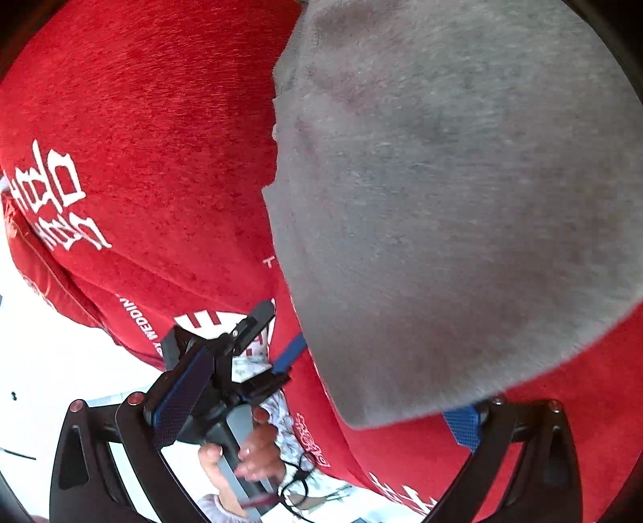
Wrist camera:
1. How far away from the viewer does the red cloth at x=141, y=141 sit, in centimeters? Just the number.
19.8
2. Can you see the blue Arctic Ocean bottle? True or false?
False.
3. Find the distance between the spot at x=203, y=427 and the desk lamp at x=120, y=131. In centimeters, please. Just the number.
No desk lamp in this image.
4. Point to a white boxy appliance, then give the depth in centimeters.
Not visible.
